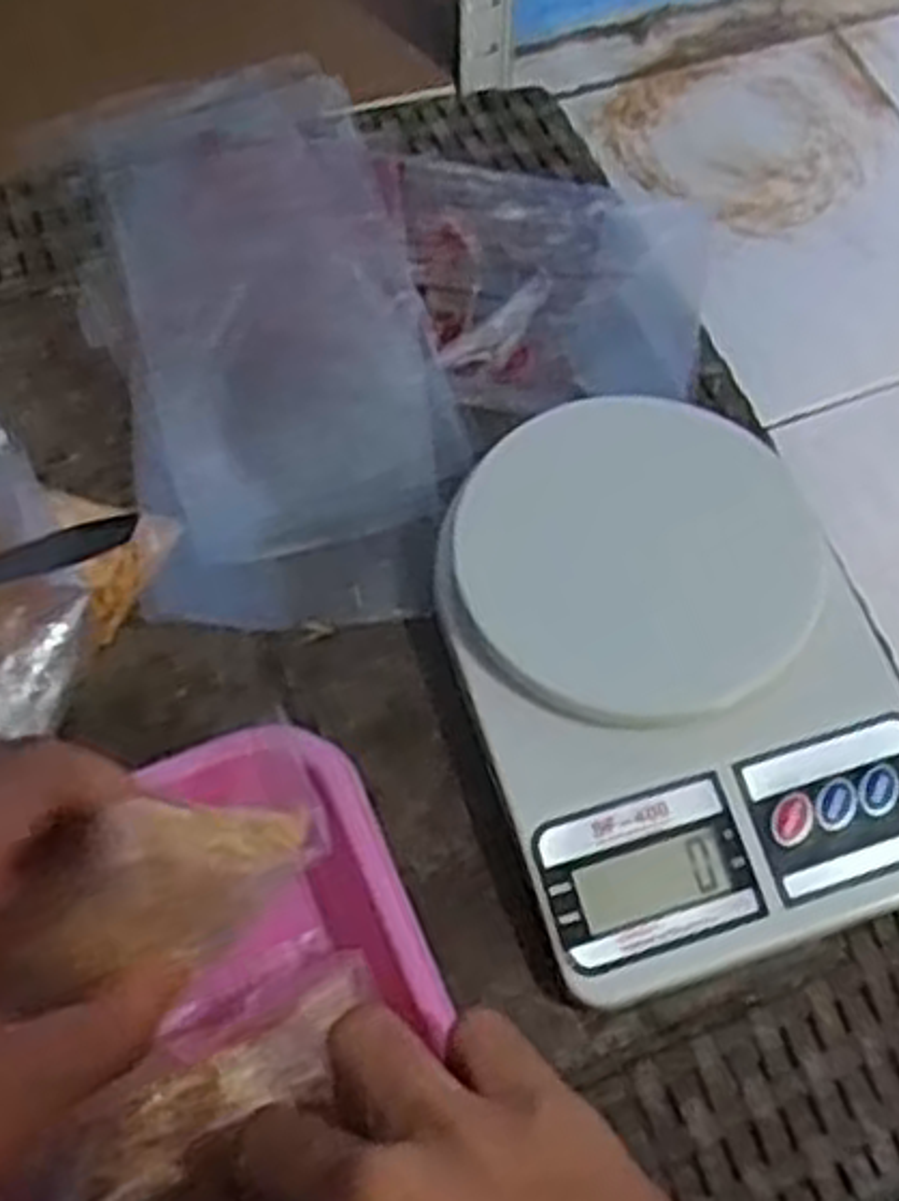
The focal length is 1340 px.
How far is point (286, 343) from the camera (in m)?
0.46
